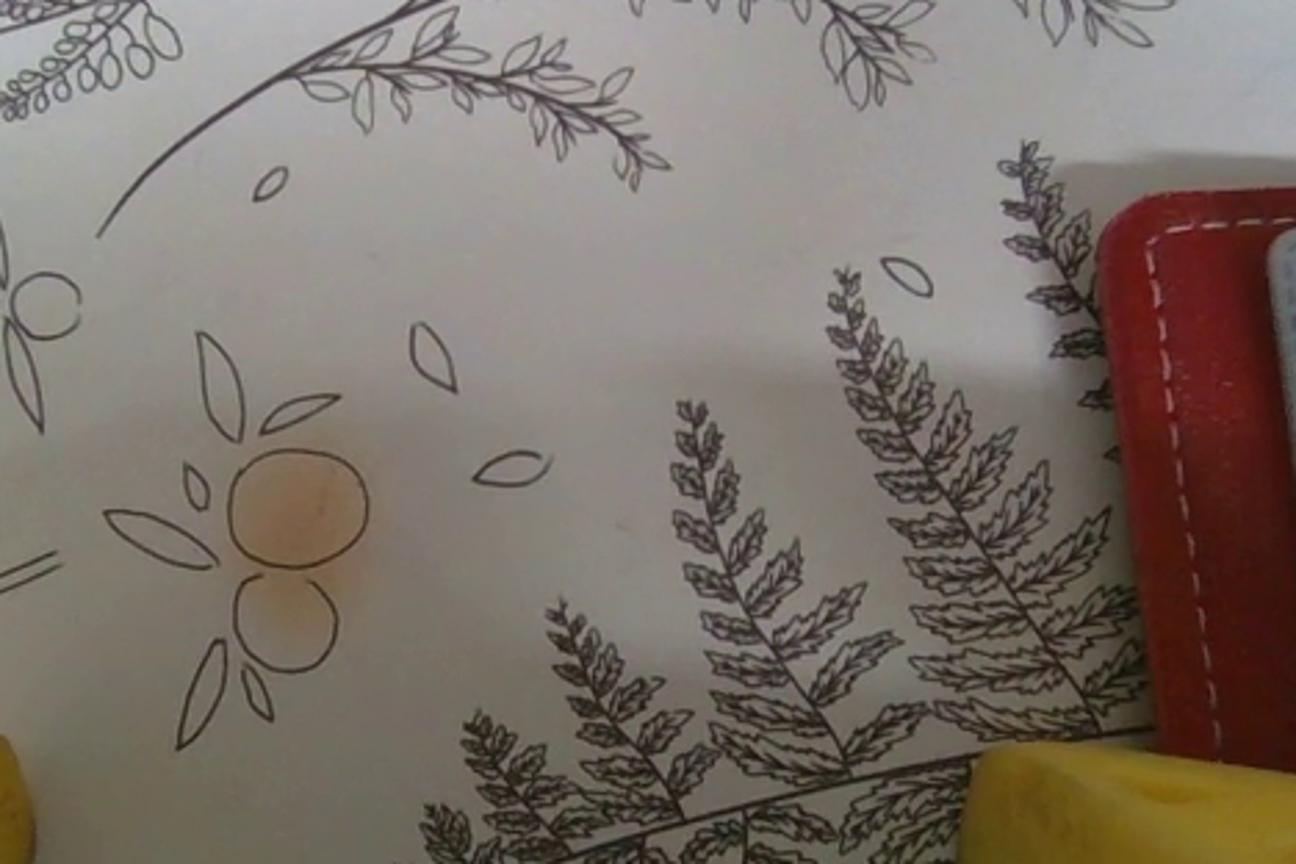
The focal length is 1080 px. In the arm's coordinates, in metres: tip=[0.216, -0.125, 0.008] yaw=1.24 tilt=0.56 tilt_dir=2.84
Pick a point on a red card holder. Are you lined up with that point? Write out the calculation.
Red card holder: pixel (1183, 256)
Going straight down, the gripper lands at: (559, 776)
Gap right in the picture ≈ 0.053 m
Gap up in the picture ≈ 0.043 m
Picture right, in the arm's axes = (cos(yaw), sin(yaw)) = (cos(1.24), sin(1.24)) = (0.325, 0.946)
Picture up, in the arm's axes = (-sin(yaw), cos(yaw)) = (-0.946, 0.325)
Move = gap right × picture right + gap up × picture up = 0.053 × (0.325, 0.946) + 0.043 × (-0.946, 0.325) = (-0.023, 0.064) m
New position = tip + move = (0.216, -0.125) + (-0.023, 0.064) = (0.193, -0.061) m
Distance to move = √((-0.023)² + 0.064²) = 0.068 m
Lined up (within 0.02 m)? 0.068 ≥ 0.02, so no
